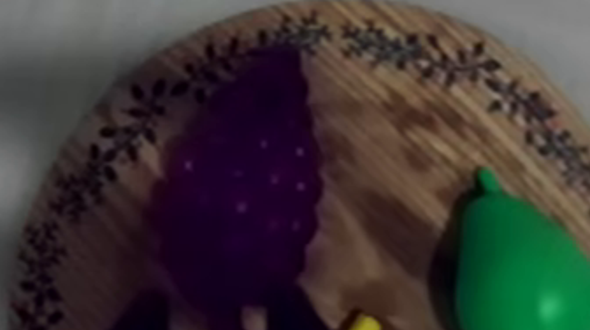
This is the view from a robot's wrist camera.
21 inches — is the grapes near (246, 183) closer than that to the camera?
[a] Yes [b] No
[a] Yes
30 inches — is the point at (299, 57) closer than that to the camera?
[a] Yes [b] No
[a] Yes
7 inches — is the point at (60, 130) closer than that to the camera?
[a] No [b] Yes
[a] No
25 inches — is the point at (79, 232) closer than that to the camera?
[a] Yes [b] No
[a] Yes
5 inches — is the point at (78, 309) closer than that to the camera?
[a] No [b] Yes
[a] No
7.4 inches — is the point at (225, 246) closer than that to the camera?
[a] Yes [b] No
[b] No
